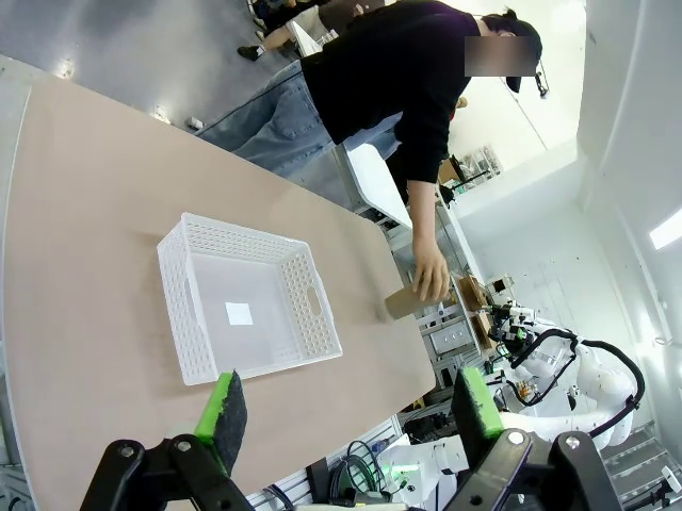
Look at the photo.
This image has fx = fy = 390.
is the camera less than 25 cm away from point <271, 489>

No

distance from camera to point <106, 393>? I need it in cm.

Estimated at 33.7 cm.

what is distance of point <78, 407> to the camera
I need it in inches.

That's 11.9 in.

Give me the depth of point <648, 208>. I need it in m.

About 2.409 m.

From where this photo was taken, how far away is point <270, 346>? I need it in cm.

I'd say 59.9 cm.

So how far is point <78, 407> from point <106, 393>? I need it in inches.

My estimate is 1.5 in.

